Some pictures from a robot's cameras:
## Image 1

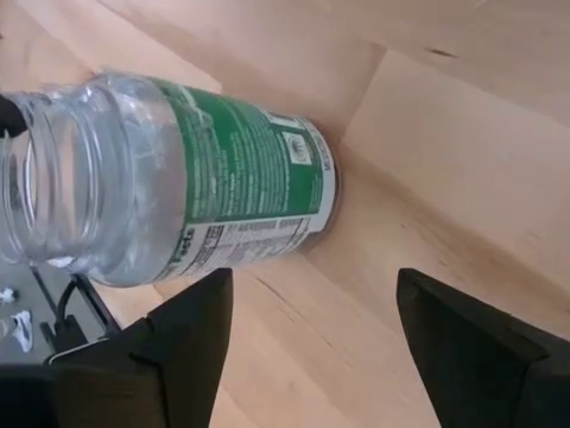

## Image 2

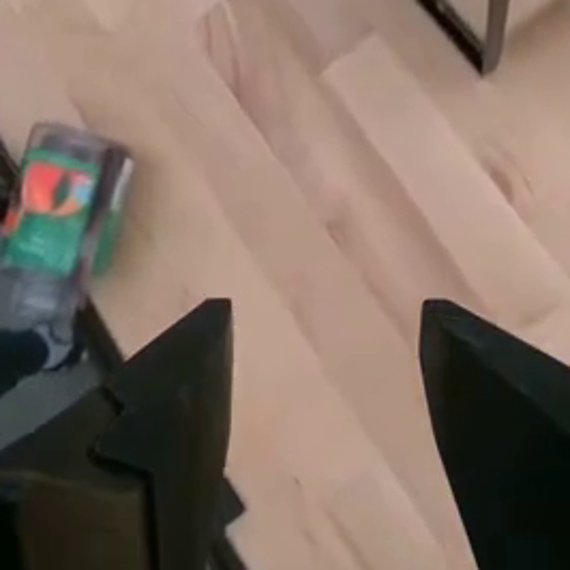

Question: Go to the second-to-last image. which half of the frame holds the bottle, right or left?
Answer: left

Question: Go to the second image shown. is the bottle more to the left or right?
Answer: left

